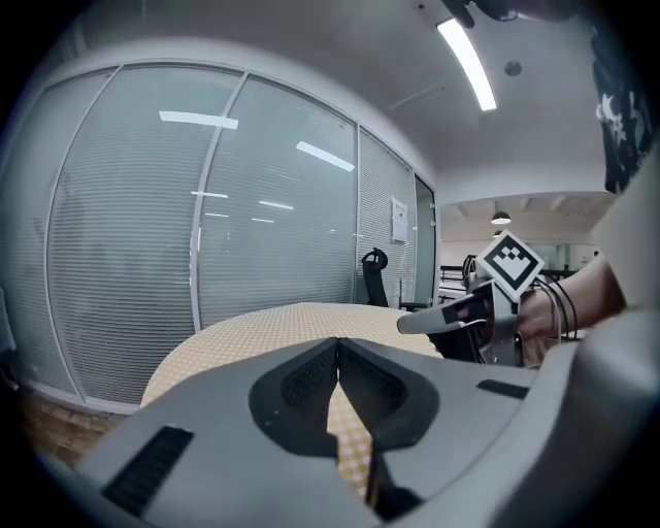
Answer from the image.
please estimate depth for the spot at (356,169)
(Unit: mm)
It's 1200 mm away.
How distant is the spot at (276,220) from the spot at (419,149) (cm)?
Close to 257.4 cm.
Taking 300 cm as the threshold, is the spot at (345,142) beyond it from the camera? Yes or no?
no
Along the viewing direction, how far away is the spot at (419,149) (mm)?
Roughly 1957 mm.
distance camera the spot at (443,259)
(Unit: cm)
259.0 cm, roughly.
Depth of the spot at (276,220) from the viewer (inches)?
The camera is 33.8 in from the spot at (276,220).
